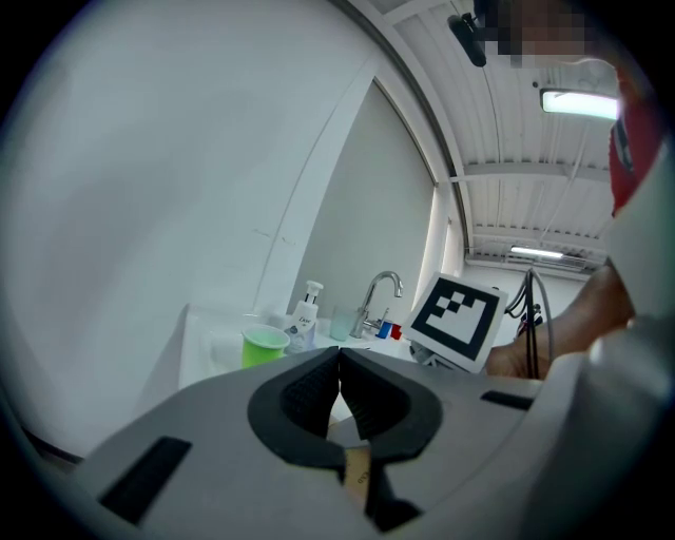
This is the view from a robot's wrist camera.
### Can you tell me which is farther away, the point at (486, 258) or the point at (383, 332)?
point at (486, 258)

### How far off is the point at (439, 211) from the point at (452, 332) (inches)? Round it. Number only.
86

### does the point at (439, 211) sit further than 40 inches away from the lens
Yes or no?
yes

